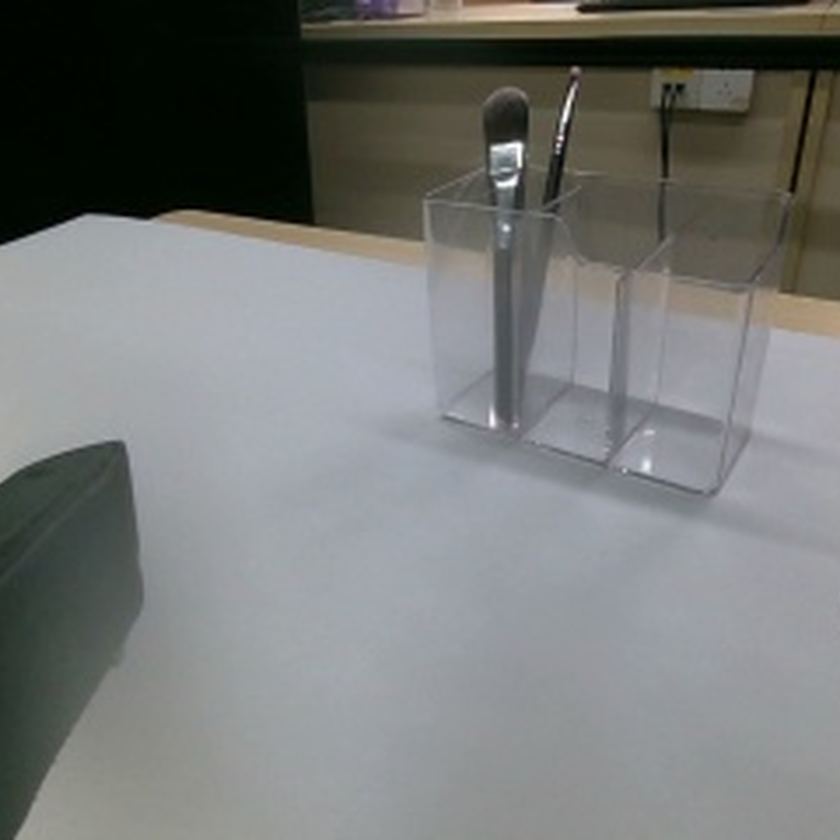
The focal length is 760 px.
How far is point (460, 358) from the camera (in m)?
0.32
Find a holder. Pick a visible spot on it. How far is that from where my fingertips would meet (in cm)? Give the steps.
Where the fingertips would meet: pixel (485, 463), depth ≈ 11.2 cm
Holder: pixel (600, 292), depth ≈ 26.9 cm
Ahead = object depth - fingertip depth = 26.9 - 11.2 = 15.7 cm
Right of the fingertips ≈ 5.3 cm
Down from the fingertips ≈ -5.1 cm
Straight-line distance = √(ahead² + right² + down²) = √(15.7² + 5.3² + (-5.1)²) = 17.3 cm
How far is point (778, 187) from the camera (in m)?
1.35
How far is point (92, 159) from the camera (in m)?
1.26
